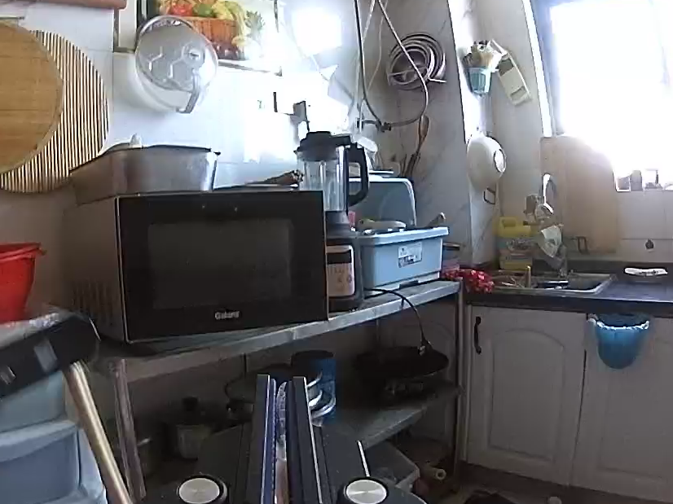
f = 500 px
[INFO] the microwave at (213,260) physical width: 9.9 inches
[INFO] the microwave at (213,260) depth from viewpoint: 34.9 inches
